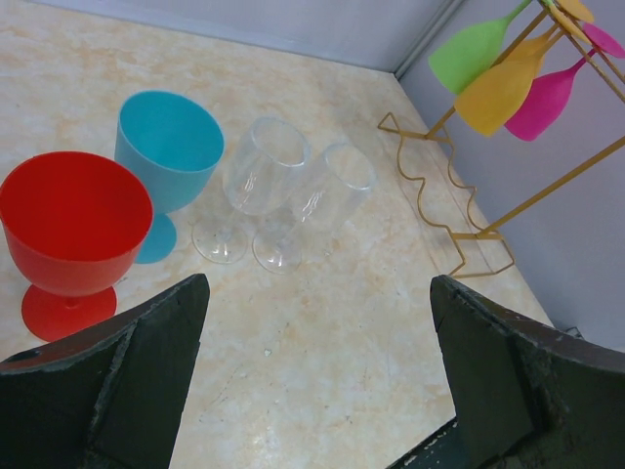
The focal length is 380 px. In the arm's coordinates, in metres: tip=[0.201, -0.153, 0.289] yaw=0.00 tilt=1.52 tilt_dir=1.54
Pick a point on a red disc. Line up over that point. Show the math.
Red disc: pixel (53, 318)
Going straight down, the gripper lands at: (179, 416)
Offset right in the picture ≈ -0.126 m
Offset up in the picture ≈ 0.064 m
Picture right, in the arm's axes = (cos(yaw), sin(yaw)) = (cos(0.00), sin(0.00)) = (1.000, 0.000)
Picture up, in the arm's axes = (-sin(yaw), cos(yaw)) = (0.000, 1.000)
Move = offset right * picture right + offset up * picture up = -0.126 * (1.000, 0.000) + 0.064 * (0.000, 1.000) = (-0.126, 0.064) m
New position = tip + move = (0.201, -0.153) + (-0.126, 0.064) = (0.075, -0.089) m
Length of the move = sqrt((-0.126)^2 + 0.064^2) = 0.141 m
Lined up before the move (within 0.02 m)? 0.141 >= 0.02, so no
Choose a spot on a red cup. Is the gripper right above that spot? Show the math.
Red cup: pixel (76, 214)
Going straight down, the gripper lands at: (179, 416)
Offset right in the picture ≈ -0.120 m
Offset up in the picture ≈ 0.101 m
Picture right, in the arm's axes = (cos(yaw), sin(yaw)) = (cos(0.00), sin(0.00)) = (1.000, 0.000)
Picture up, in the arm's axes = (-sin(yaw), cos(yaw)) = (0.000, 1.000)
Move = offset right * picture right + offset up * picture up = -0.120 * (1.000, 0.000) + 0.101 * (0.000, 1.000) = (-0.120, 0.101) m
New position = tip + move = (0.201, -0.153) + (-0.120, 0.101) = (0.081, -0.052) m
Length of the move = sqrt((-0.120)^2 + 0.101^2) = 0.157 m
Lined up (within 0.02 m)? 0.157 >= 0.02, so no
